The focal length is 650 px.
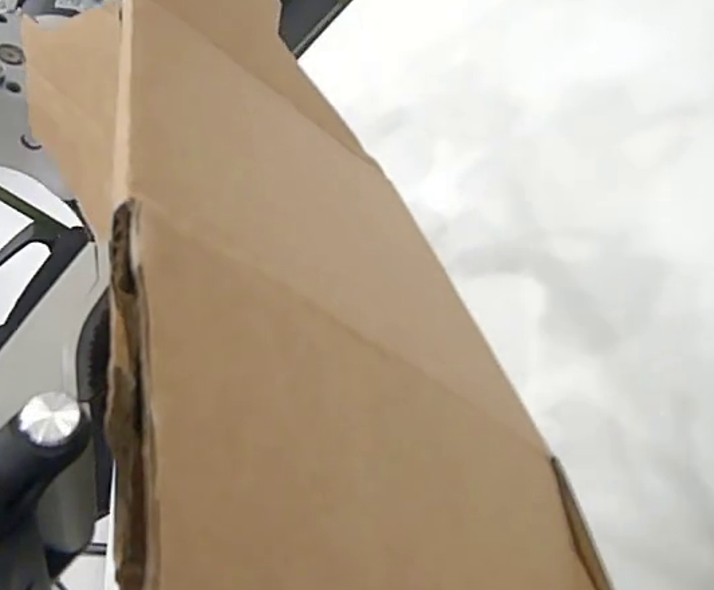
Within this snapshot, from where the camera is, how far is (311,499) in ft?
0.229

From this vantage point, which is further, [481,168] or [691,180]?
[481,168]

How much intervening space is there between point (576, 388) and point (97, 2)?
0.257m

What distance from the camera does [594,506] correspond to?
281 mm

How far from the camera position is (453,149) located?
41.7 centimetres

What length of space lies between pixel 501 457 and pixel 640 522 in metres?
0.188

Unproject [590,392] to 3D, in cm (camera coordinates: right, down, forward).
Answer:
(9.1, 3.8, 30.0)

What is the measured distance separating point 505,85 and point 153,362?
387 mm

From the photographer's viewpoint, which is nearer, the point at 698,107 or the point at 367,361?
the point at 367,361

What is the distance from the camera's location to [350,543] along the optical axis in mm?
72

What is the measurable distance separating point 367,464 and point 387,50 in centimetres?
48.3

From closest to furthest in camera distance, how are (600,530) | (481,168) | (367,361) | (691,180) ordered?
(367,361)
(600,530)
(691,180)
(481,168)

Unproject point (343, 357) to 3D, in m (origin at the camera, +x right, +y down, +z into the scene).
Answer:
(-0.002, 0.008, 0.087)

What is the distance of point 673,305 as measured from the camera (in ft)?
0.964

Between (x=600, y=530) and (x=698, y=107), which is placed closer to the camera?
(x=600, y=530)

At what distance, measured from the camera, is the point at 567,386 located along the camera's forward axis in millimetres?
308

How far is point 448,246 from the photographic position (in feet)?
1.272

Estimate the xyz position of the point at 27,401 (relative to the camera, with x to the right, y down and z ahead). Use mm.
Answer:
(-46, 16, 84)

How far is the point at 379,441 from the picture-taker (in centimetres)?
8.3

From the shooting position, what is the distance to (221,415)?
6.6cm

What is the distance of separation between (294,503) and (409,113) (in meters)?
0.424

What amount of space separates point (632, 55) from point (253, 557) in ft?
1.176

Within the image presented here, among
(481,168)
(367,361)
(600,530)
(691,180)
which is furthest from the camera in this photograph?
(481,168)
